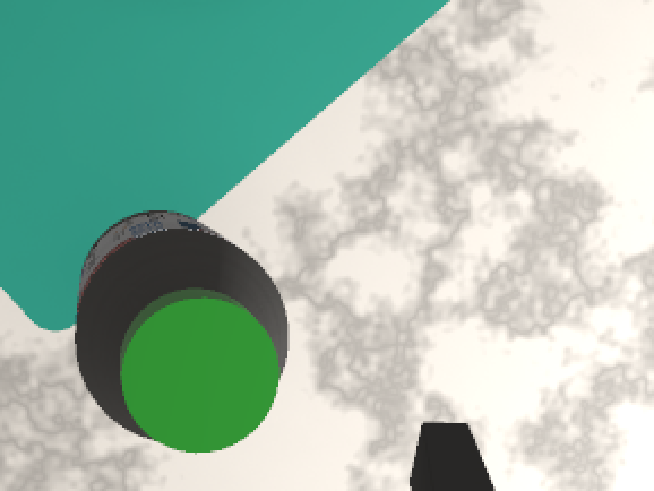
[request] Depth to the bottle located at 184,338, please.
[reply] 188 mm.
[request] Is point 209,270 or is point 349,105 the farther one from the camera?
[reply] Point 349,105.
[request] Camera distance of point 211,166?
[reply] 309 mm.
